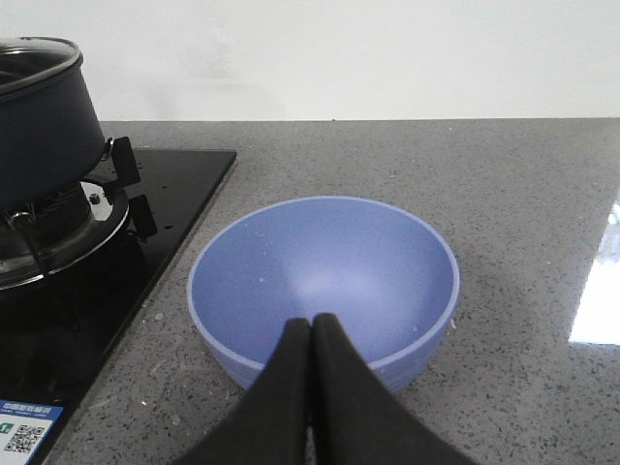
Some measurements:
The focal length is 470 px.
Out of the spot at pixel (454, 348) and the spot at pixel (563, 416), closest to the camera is the spot at pixel (563, 416).
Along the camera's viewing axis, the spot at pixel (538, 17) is 53.4 centimeters out.
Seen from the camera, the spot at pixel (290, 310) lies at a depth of 32.8 centimeters.
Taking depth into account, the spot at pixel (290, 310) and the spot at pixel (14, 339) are 19.2 centimeters apart.
